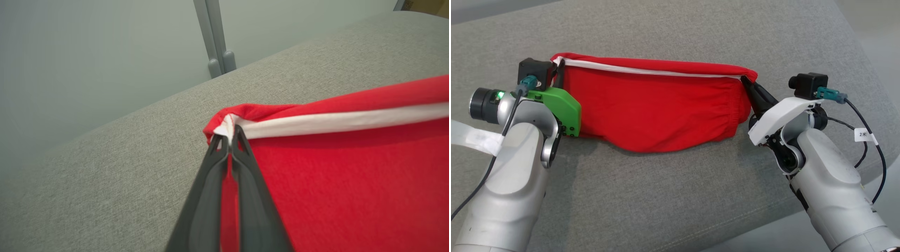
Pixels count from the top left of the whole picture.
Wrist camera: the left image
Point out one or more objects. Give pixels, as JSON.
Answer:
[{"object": "red soft fabric garment", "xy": [343, 168]}, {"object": "pale wall", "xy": [88, 52]}, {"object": "white band", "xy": [333, 121]}]

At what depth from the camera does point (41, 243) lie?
0.12 metres

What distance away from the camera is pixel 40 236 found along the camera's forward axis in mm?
126

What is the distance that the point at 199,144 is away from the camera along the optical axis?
6.95 inches

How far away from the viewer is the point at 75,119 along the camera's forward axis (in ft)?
1.39
